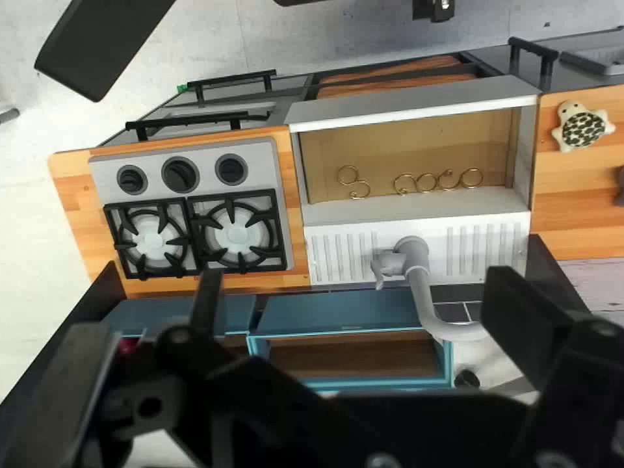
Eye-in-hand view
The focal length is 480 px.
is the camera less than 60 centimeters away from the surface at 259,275 No.
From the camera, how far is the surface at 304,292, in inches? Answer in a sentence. Seen from the camera, the surface at 304,292 lies at a depth of 33.5 inches.
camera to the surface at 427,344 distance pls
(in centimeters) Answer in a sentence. The surface at 427,344 sits 86.3 centimeters from the camera.
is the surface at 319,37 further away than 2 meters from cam No.
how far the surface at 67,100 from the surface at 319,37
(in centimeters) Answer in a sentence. The surface at 319,37 lies at a distance from the surface at 67,100 of about 75.3 centimeters.
